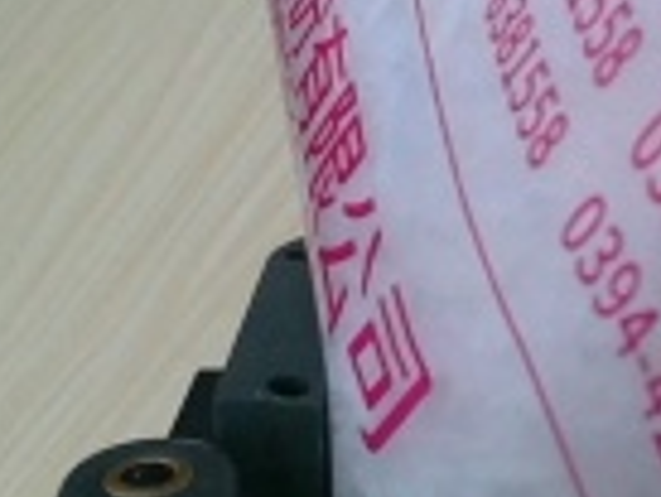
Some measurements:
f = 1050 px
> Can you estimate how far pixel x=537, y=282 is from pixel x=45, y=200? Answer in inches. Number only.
9.6
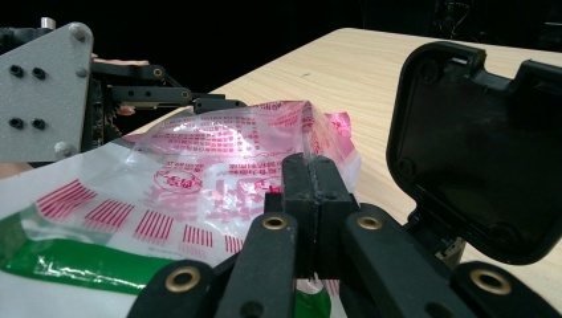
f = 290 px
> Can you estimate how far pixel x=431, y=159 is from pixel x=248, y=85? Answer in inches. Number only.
16.2
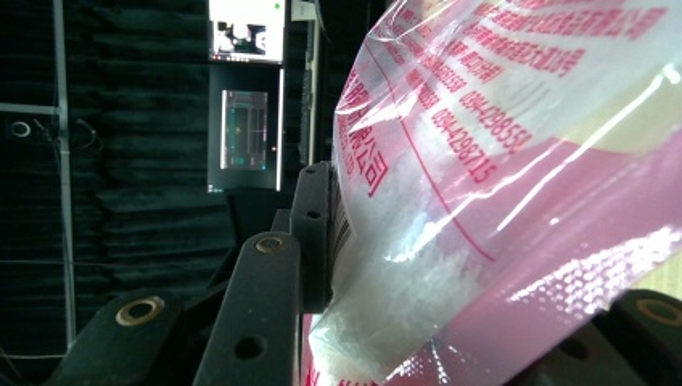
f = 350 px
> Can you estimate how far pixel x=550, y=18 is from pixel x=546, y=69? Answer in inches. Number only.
0.6
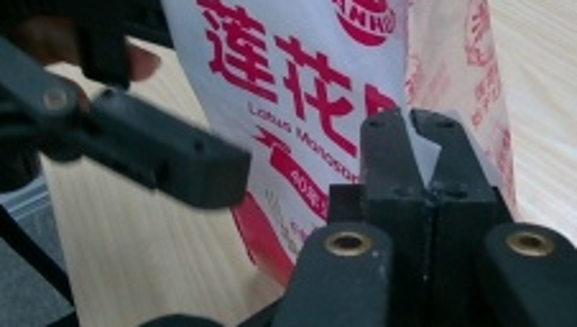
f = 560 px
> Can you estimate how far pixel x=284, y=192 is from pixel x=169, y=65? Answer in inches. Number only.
9.8
